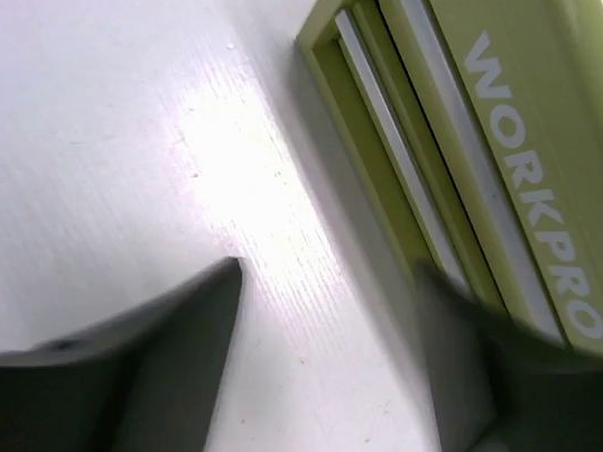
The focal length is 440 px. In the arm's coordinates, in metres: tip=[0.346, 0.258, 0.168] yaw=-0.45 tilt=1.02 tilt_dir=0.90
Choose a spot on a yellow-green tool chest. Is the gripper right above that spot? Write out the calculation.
Yellow-green tool chest: at (510, 86)
Spot straight below the gripper: (259, 264)
Gap right in the image ≈ 0.063 m
Gap up in the image ≈ 0.066 m
Image right, in the arm's axes = (cos(yaw), sin(yaw)) = (cos(-0.45), sin(-0.45)) = (0.900, -0.435)
Image up, in the arm's axes = (-sin(yaw), cos(yaw)) = (0.435, 0.900)
Move = gap right × image right + gap up × image up = 0.063 × (0.900, -0.435) + 0.066 × (0.435, 0.900) = (0.085, 0.032) m
Target = tip + move = (0.346, 0.258) + (0.085, 0.032) = (0.431, 0.290) m
Distance to move = √(0.085² + 0.032²) = 0.091 m
Lined up (within 0.02 m)? 0.091 ≥ 0.02, so no
